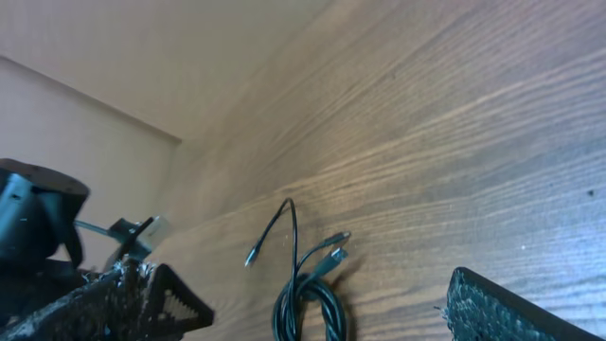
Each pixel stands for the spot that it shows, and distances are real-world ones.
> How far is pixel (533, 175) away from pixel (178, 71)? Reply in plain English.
Just about 81.3 cm.
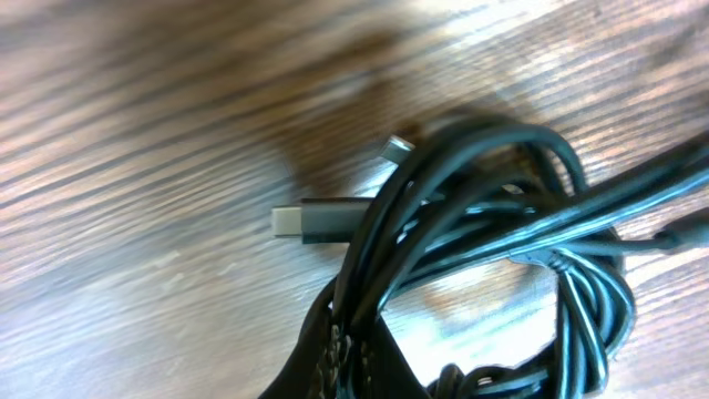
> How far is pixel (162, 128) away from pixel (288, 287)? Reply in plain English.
Just about 7.0 cm.
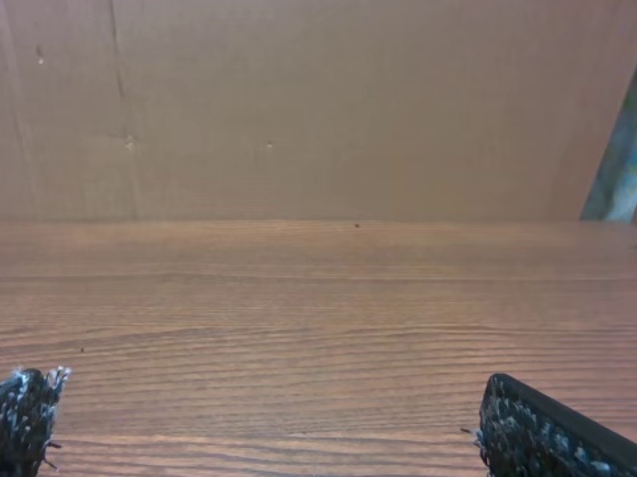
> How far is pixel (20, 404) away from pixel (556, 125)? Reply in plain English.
Just about 68.7 cm.
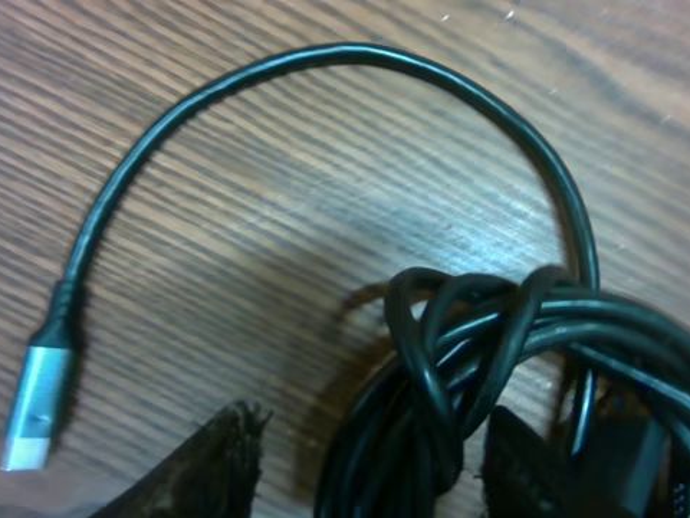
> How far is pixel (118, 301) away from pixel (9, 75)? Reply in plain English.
Just about 6.9 cm.
